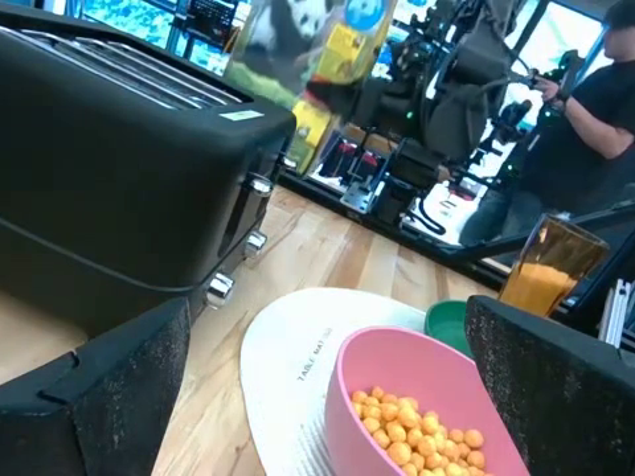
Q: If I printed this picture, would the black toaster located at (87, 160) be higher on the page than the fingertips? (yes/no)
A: yes
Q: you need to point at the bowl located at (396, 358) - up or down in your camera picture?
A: down
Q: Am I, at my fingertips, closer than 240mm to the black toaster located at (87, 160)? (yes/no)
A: yes
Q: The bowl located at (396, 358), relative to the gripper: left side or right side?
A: right
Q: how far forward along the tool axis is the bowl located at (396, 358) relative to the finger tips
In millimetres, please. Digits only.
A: 179
